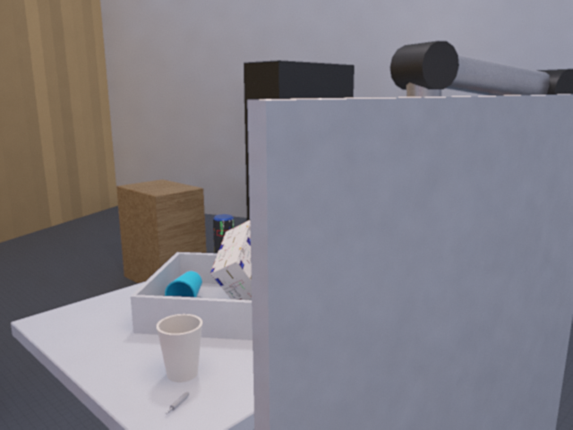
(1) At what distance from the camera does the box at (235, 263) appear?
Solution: 92.4 cm
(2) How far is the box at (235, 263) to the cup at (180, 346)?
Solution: 21.5 cm
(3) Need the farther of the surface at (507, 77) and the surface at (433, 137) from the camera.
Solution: the surface at (507, 77)
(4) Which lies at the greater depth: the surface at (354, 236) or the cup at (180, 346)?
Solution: the cup at (180, 346)
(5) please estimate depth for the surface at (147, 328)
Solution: 92.4 cm
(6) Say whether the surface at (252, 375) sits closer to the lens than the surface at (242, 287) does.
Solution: yes
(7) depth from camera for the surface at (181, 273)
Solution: 116.6 cm
